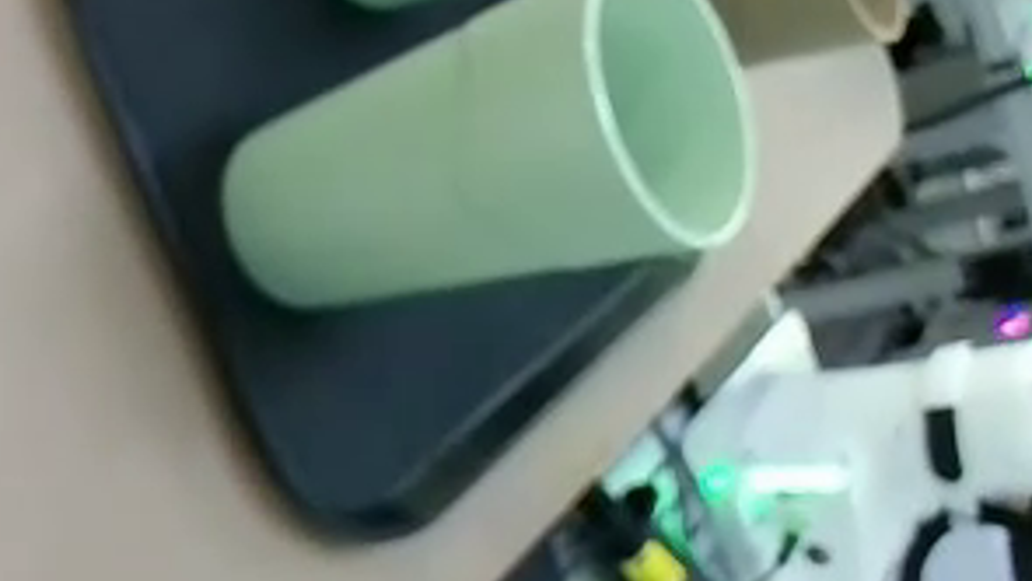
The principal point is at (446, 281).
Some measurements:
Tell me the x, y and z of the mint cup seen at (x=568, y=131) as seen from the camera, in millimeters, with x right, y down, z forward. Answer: (31, -38, 321)
